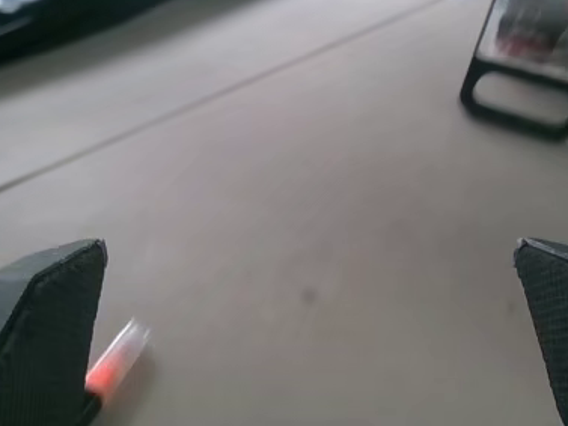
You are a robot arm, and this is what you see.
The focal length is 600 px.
Please report the distance between the lens and the surface at (155,259). 256 mm
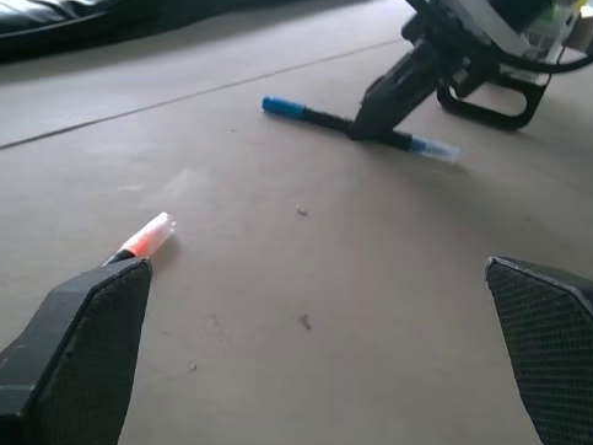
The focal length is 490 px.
Please report the distance between the lens and the surface at (182,116). 331 mm
